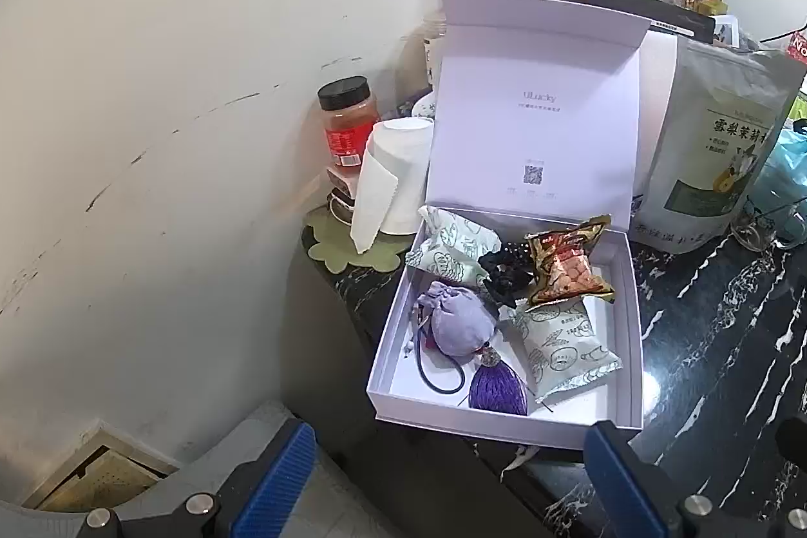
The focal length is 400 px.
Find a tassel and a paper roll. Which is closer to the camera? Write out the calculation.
Tassel: at (497, 389), depth ~ 36.2 cm
Paper roll: at (391, 177), depth ~ 42.1 cm
Depths: 36.2 < 42.1
Closer to the camera: tassel
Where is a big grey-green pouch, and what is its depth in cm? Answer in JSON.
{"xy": [719, 139], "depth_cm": 32.8}
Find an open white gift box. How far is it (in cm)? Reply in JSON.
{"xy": [632, 338], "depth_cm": 36.4}
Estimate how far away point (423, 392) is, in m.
0.38
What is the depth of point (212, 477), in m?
0.52
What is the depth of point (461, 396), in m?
0.37
